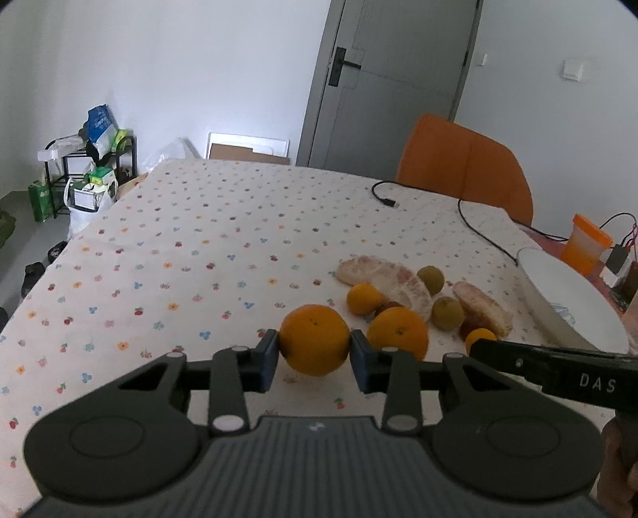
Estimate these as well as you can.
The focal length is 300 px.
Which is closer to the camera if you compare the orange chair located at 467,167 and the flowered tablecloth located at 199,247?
the flowered tablecloth

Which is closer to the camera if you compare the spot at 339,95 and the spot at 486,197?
the spot at 486,197

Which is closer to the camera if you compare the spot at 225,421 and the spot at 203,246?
the spot at 225,421

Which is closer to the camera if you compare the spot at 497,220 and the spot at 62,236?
the spot at 497,220

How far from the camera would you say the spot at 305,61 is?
approximately 51.6 in

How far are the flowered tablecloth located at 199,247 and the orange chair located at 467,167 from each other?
approximately 29.9 in

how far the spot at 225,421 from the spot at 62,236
approximately 76.3 in

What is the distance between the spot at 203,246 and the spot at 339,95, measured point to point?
approximately 59.3 in

